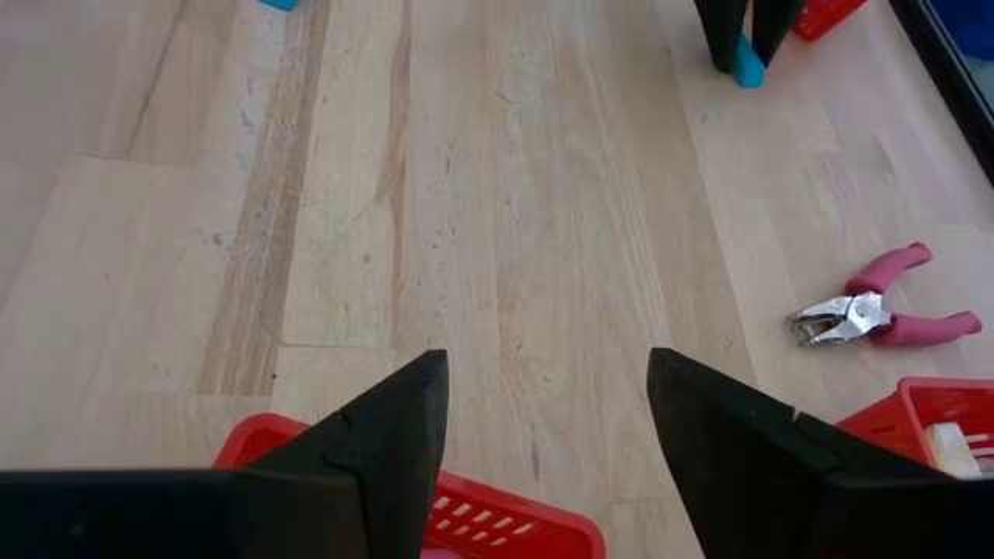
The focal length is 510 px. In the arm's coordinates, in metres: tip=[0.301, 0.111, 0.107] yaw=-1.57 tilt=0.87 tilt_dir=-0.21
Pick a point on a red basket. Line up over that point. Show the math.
Red basket: at (488, 522)
Spot straight below the gripper: (458, 452)
Gap right in the picture ≈ 0.003 m
Gap up in the picture ≈ -0.028 m
Picture right, in the arm's axes = (cos(yaw), sin(yaw)) = (cos(-1.57), sin(-1.57)) = (0.001, -1.000)
Picture up, in the arm's axes = (-sin(yaw), cos(yaw)) = (1.000, 0.001)
Move = gap right * picture right + gap up * picture up = 0.003 * (0.001, -1.000) + (-0.028) * (1.000, 0.001) = (-0.028, -0.003) m
Target = tip + move = (0.301, 0.111) + (-0.028, -0.003) = (0.273, 0.108) m
Length of the move = sqrt((-0.028)^2 + (-0.003)^2) = 0.028 m
Lined up already (within 0.02 m)? 0.028 >= 0.02, so no
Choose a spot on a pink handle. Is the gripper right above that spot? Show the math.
Pink handle: at (903, 258)
Spot straight below the gripper: (458, 452)
Gap right in the picture ≈ 0.274 m
Gap up in the picture ≈ 0.125 m
Picture right, in the arm's axes = (cos(yaw), sin(yaw)) = (cos(-1.57), sin(-1.57)) = (0.001, -1.000)
Picture up, in the arm's axes = (-sin(yaw), cos(yaw)) = (1.000, 0.001)
Move = gap right * picture right + gap up * picture up = 0.274 * (0.001, -1.000) + 0.125 * (1.000, 0.001) = (0.125, -0.274) m
Target = tip + move = (0.301, 0.111) + (0.125, -0.274) = (0.426, -0.163) m
Length of the move = sqrt(0.125^2 + (-0.274)^2) = 0.301 m
Lined up (within 0.02 m)? 0.301 >= 0.02, so no
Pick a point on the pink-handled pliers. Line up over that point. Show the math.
Pink-handled pliers: at (850, 317)
Spot straight below the gripper: (458, 452)
Gap right in the picture ≈ 0.218 m
Gap up in the picture ≈ 0.079 m
Picture right, in the arm's axes = (cos(yaw), sin(yaw)) = (cos(-1.57), sin(-1.57)) = (0.001, -1.000)
Picture up, in the arm's axes = (-sin(yaw), cos(yaw)) = (1.000, 0.001)
Move = gap right * picture right + gap up * picture up = 0.218 * (0.001, -1.000) + 0.079 * (1.000, 0.001) = (0.079, -0.218) m
Target = tip + move = (0.301, 0.111) + (0.079, -0.218) = (0.380, -0.107) m
Length of the move = sqrt(0.079^2 + (-0.218)^2) = 0.232 m
Lined up already (within 0.02 m)? 0.232 >= 0.02, so no
